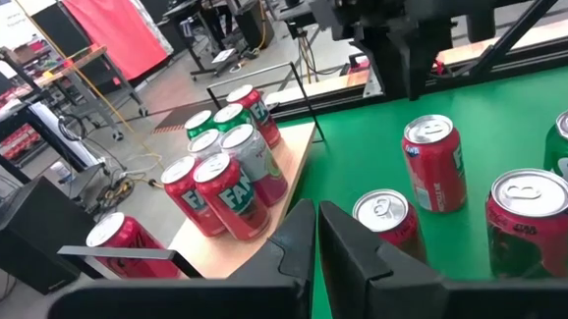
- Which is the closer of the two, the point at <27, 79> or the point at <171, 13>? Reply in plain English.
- Pretty sure it's the point at <27, 79>.
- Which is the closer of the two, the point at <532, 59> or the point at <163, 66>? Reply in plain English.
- Pretty sure it's the point at <532, 59>.
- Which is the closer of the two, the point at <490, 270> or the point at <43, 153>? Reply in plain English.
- Pretty sure it's the point at <490, 270>.
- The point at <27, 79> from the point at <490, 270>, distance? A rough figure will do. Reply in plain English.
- 3.6 meters or so.
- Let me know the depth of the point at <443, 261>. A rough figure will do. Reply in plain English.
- 0.4 meters or so.
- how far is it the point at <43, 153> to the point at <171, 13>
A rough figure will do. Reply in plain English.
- The distance is about 2.7 meters.
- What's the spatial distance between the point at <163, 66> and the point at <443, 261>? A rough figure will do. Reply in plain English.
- ~6.1 meters
